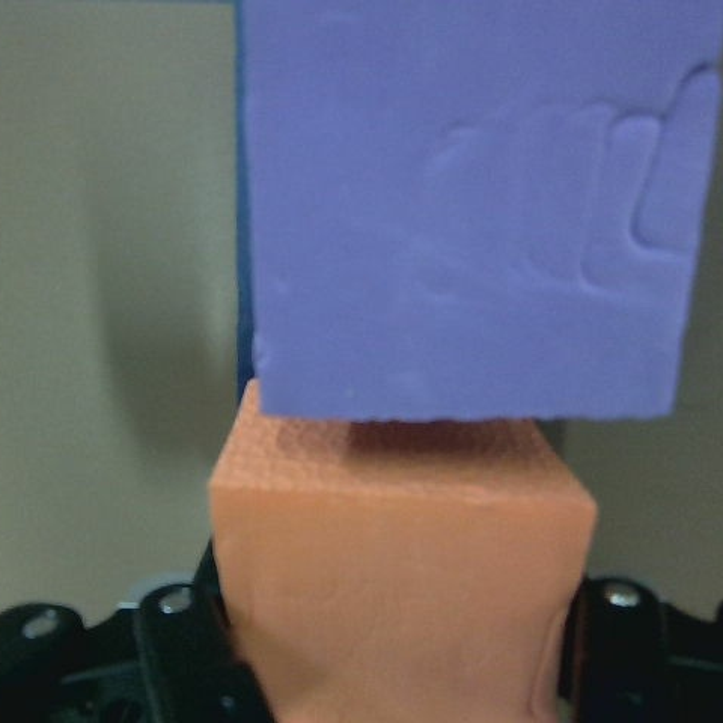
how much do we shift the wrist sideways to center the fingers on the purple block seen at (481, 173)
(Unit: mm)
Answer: right by 9 millimeters
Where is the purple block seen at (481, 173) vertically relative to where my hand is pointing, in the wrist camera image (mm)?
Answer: up by 75 millimeters
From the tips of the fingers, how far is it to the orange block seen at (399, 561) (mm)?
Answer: approximately 53 millimeters
